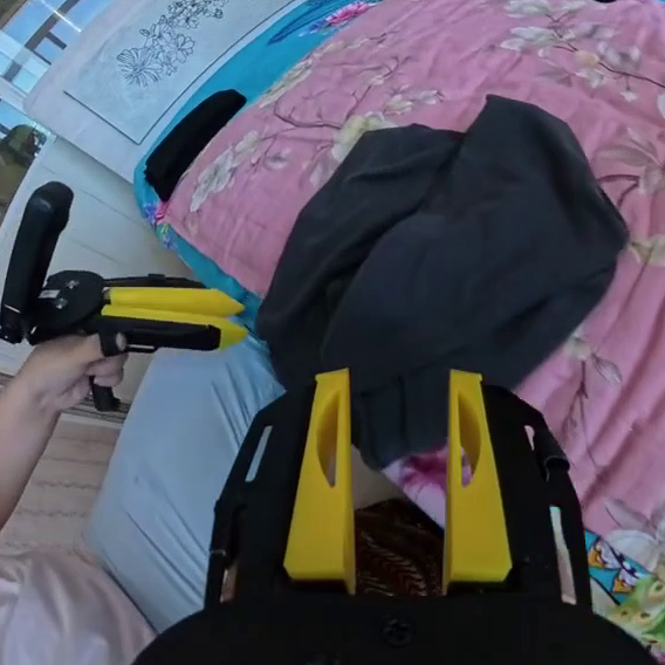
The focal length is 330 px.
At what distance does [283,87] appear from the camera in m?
0.560

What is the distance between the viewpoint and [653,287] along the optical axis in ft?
0.487

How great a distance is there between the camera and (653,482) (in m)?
0.114

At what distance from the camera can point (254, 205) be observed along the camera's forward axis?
1.373 feet

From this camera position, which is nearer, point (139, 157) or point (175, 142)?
point (175, 142)

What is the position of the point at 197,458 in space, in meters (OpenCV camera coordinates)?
(-0.143, 0.122, 0.311)

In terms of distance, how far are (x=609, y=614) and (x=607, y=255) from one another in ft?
0.833

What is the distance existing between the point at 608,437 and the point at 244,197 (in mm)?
484

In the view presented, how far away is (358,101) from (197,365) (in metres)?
0.388

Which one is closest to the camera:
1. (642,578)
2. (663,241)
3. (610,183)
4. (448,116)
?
(642,578)

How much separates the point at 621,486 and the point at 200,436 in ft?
1.205

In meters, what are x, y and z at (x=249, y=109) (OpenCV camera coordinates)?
(-0.181, -0.441, 0.579)

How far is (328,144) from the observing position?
1.239 ft

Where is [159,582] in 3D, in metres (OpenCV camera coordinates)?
(-0.168, 0.211, 0.223)

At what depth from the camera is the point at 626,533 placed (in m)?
0.118

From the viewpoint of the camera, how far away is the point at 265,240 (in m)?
0.385

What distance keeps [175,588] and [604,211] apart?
1.496ft

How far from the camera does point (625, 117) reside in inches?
7.77

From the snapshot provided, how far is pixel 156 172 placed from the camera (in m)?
0.711

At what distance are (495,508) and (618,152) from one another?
0.314 m

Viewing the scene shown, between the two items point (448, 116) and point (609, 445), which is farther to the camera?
point (448, 116)

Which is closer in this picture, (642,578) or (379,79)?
(642,578)

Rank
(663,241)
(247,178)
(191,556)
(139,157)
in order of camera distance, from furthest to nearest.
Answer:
(139,157)
(247,178)
(191,556)
(663,241)
